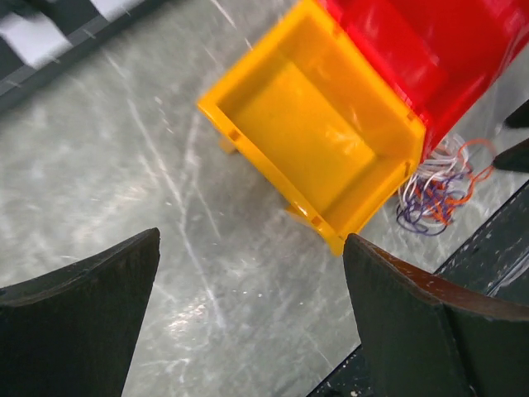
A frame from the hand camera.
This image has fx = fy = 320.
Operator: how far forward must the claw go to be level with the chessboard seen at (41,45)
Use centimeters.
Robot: 17.6 centimeters.
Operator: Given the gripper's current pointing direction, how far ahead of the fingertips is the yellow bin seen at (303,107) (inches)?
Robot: 7.6 inches.
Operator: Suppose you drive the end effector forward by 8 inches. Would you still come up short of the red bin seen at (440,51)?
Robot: Yes.
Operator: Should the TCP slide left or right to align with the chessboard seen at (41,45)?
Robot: Left.
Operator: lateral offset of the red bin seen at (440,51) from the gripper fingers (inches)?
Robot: Right by 7.4 inches.
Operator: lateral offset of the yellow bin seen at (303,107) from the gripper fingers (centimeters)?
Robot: Right by 4.3 centimeters.
